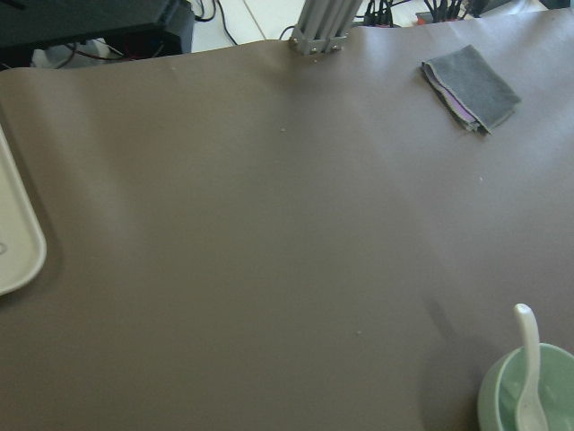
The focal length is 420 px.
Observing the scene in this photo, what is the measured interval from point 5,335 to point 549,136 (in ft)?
2.338

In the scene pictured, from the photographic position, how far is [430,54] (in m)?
0.624

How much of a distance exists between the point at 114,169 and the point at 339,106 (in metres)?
0.278

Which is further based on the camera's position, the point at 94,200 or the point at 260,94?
the point at 260,94

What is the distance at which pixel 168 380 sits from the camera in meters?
0.339

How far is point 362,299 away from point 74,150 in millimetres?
315

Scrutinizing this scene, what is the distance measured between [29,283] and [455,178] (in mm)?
475

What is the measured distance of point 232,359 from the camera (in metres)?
0.359

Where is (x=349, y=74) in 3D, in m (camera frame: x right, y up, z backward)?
(0.082, 0.191, -0.553)

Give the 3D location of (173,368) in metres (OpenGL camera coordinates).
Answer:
(-0.094, -0.124, -0.343)

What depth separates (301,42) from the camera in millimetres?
522

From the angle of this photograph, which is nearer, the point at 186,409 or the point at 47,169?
the point at 186,409

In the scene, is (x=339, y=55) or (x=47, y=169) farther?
(x=339, y=55)

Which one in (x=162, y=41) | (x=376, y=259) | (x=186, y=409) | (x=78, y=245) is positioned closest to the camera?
(x=186, y=409)

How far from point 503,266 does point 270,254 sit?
0.285m

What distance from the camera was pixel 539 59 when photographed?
27.86 inches

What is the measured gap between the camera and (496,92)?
617 millimetres

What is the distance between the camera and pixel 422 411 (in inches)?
15.30

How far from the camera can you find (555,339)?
469 millimetres

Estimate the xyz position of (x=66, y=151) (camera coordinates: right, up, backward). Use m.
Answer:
(-0.209, 0.063, -0.394)

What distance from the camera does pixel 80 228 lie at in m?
0.368

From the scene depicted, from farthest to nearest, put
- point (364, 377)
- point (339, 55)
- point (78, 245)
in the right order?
1. point (339, 55)
2. point (364, 377)
3. point (78, 245)

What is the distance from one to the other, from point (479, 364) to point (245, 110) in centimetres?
36.9
